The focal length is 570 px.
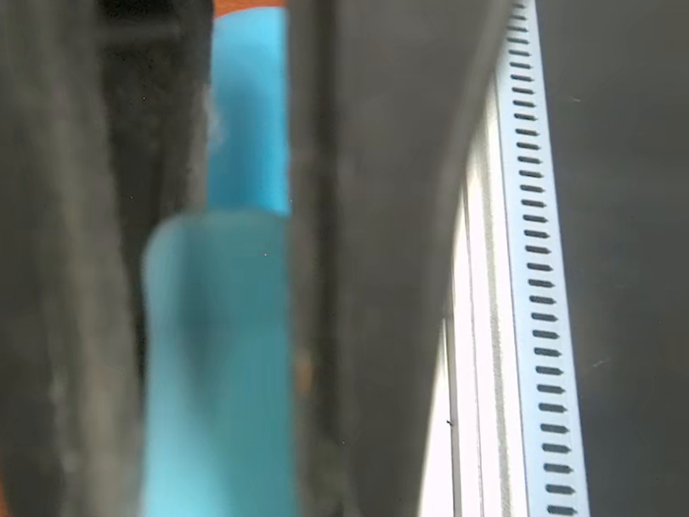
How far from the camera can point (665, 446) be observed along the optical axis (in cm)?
42.5

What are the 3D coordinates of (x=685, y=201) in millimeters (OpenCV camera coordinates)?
(248, -44, 478)

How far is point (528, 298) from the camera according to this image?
0.427m

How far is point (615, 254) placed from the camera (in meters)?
0.452

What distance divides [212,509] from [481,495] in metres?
0.363

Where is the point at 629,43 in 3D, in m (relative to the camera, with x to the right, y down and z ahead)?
(0.230, -0.170, 0.506)

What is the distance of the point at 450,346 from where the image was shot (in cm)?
40.4

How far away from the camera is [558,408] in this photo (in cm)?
41.4

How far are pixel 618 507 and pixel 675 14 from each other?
1.231 feet

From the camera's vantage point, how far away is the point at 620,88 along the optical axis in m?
0.492

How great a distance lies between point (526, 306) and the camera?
16.73 inches

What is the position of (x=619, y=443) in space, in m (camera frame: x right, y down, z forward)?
(0.169, 0.106, 0.419)

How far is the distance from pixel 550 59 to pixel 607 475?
285mm

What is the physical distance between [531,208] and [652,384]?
130 mm

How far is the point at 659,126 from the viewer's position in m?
0.491

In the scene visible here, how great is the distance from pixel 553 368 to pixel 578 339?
1.09 inches

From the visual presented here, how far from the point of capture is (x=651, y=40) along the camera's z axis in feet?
1.682
